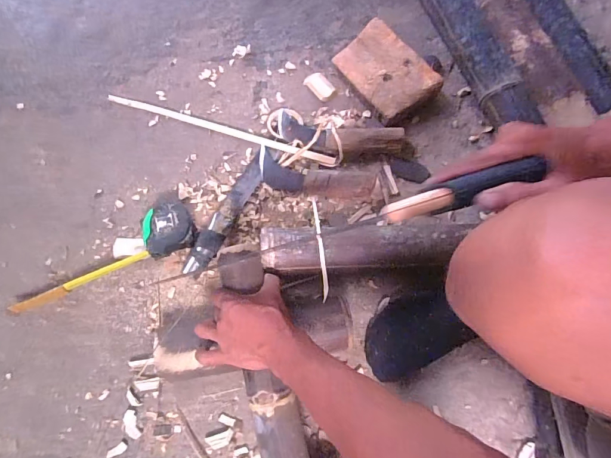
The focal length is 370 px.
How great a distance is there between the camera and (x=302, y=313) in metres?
0.54

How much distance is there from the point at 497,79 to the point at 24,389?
884mm

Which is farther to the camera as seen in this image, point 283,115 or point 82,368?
point 283,115

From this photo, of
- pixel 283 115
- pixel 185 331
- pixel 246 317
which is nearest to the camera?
pixel 246 317

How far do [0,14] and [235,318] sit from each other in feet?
2.50

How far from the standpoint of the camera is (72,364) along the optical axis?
1.769 feet

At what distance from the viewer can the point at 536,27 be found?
2.119 ft

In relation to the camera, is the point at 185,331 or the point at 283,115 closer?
the point at 185,331

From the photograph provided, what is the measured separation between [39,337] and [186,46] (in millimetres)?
565

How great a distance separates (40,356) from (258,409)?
13.85 inches

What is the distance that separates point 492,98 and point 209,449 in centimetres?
69.7

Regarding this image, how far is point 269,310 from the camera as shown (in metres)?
0.45

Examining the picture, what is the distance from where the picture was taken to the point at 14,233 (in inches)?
22.97

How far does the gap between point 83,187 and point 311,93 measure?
0.44 meters

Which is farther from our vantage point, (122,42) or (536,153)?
(122,42)

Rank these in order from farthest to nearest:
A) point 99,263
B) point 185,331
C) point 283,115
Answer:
point 283,115 → point 99,263 → point 185,331

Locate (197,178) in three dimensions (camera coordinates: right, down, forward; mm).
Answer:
(-190, -89, 633)

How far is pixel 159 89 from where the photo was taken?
2.190ft

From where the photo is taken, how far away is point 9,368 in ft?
1.74

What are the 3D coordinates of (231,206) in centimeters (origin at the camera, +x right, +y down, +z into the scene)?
(-12.5, -3.8, 61.2)

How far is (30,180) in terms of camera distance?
609 millimetres

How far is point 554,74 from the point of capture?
624mm

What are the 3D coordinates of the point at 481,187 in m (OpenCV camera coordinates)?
(0.159, -0.038, 0.354)
